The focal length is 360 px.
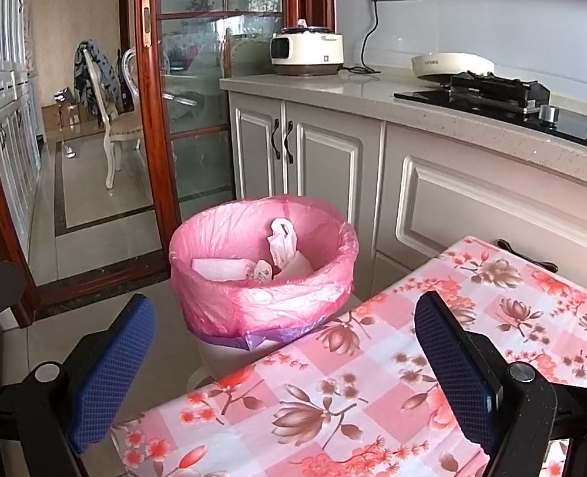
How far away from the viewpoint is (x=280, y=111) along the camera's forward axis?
1.041 m

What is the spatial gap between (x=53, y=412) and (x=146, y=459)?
0.277 metres

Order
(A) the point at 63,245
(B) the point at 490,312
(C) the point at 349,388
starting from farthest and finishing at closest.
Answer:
(A) the point at 63,245 → (B) the point at 490,312 → (C) the point at 349,388

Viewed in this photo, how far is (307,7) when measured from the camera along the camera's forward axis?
143.4 cm

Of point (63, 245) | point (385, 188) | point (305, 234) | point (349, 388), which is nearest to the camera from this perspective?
point (349, 388)

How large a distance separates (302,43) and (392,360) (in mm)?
1156

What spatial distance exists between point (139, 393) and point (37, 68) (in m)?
5.243

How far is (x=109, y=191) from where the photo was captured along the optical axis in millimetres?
2435

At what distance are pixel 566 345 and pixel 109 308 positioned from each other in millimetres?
1477

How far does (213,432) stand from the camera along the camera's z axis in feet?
1.005

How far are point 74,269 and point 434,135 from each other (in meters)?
1.665

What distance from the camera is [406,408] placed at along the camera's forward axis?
1.060 feet

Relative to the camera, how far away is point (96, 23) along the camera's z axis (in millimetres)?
4148

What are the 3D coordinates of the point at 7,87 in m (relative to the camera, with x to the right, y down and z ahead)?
(-1.764, -0.877, 1.563)

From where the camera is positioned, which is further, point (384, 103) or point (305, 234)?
point (384, 103)

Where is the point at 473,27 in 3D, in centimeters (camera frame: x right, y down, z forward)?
(60.9, -68.7, 95.1)

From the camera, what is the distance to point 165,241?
5.048ft

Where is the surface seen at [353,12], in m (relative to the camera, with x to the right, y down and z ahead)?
(0.267, -0.971, 1.339)

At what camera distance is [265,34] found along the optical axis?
145.2 cm

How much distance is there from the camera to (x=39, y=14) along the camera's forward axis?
3.507m

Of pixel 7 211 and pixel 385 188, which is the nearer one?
pixel 385 188

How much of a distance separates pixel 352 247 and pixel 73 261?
5.468 ft

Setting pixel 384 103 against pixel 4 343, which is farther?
pixel 4 343
